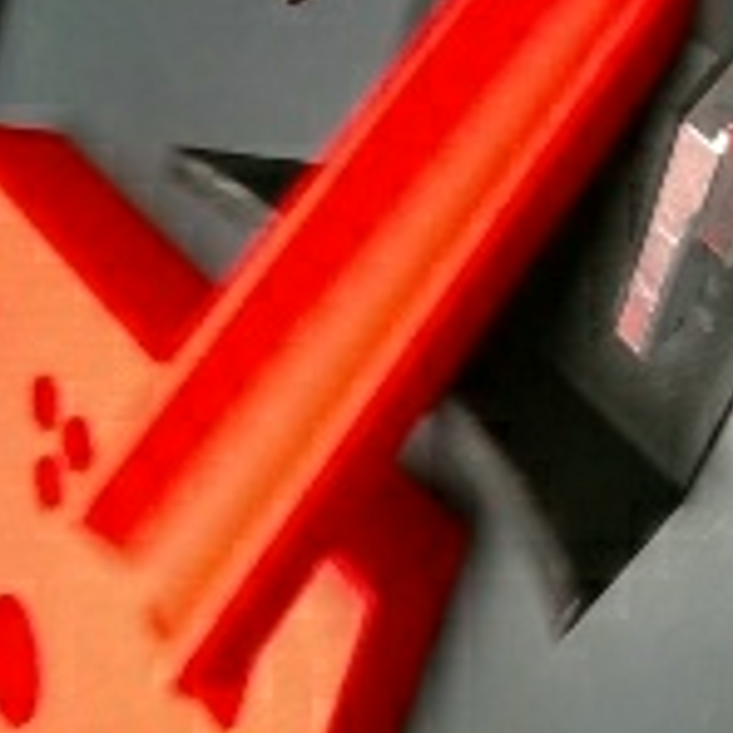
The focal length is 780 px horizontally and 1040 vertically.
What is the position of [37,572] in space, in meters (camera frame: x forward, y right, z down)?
(0.278, -0.112, 0.052)

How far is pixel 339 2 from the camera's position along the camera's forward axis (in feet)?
0.804

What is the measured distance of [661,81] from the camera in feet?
0.590

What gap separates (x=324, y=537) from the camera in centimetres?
15.3

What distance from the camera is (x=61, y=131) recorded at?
339mm

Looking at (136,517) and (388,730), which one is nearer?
(136,517)

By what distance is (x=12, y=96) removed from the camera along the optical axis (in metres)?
0.360

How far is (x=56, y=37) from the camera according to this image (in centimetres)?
33.6

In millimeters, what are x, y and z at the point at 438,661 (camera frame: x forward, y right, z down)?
(242, 22, 67)

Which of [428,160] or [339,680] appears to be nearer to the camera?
[428,160]

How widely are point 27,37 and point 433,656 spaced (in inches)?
10.65

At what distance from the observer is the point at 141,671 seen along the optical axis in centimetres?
24.7

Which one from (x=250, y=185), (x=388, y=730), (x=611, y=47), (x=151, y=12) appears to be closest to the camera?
(x=611, y=47)

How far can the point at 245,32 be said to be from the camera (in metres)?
0.271

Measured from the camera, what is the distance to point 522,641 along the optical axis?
8.81 inches

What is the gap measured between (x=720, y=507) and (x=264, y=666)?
4.77 inches

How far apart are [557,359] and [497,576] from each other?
0.054 meters

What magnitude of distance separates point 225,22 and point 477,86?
0.138 meters

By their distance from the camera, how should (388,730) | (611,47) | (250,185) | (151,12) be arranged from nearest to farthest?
(611,47) → (250,185) → (388,730) → (151,12)

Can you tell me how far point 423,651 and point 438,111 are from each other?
0.127m

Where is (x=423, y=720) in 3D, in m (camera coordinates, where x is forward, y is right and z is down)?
(0.246, 0.018, 0.081)

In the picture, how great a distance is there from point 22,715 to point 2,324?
4.22 inches

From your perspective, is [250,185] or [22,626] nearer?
[250,185]
